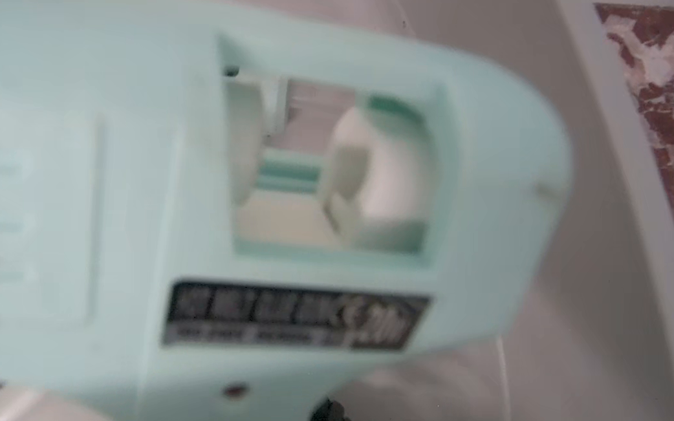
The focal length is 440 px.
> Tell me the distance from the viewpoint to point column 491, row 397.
Roughly 210 mm.
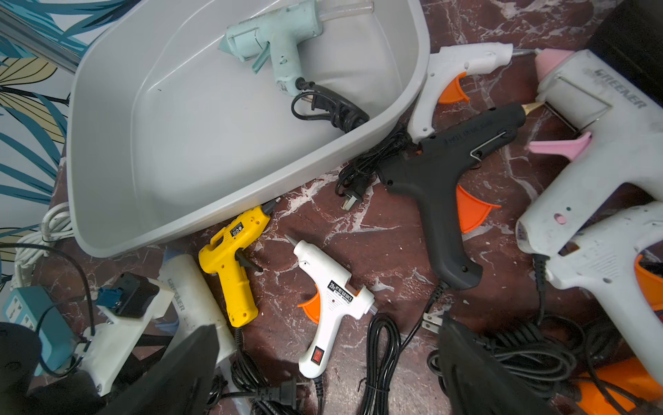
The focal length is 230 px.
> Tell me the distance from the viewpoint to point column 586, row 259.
Roughly 196 mm.
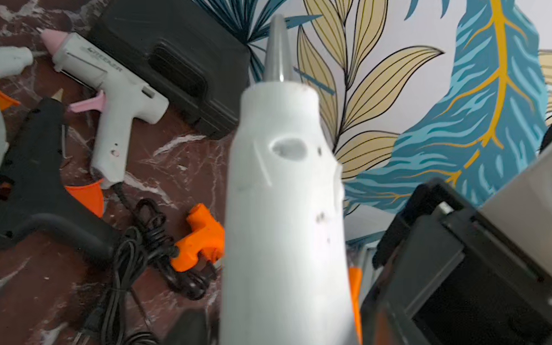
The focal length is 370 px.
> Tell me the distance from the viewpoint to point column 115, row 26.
Roughly 461 mm.
